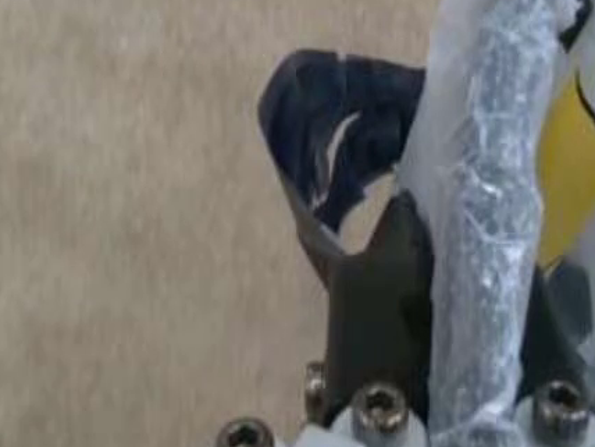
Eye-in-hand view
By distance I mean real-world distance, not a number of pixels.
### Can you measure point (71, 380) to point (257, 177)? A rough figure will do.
Around 15 centimetres

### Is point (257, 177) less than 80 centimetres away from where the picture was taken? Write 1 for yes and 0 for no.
1

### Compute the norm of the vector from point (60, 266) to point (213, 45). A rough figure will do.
Around 16 centimetres

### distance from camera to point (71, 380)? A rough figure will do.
Around 42 centimetres

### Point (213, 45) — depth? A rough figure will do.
Around 50 centimetres

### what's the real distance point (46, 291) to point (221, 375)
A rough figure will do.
Around 12 centimetres

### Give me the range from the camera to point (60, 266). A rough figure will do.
Around 45 centimetres

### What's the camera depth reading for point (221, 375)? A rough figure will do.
Around 43 centimetres

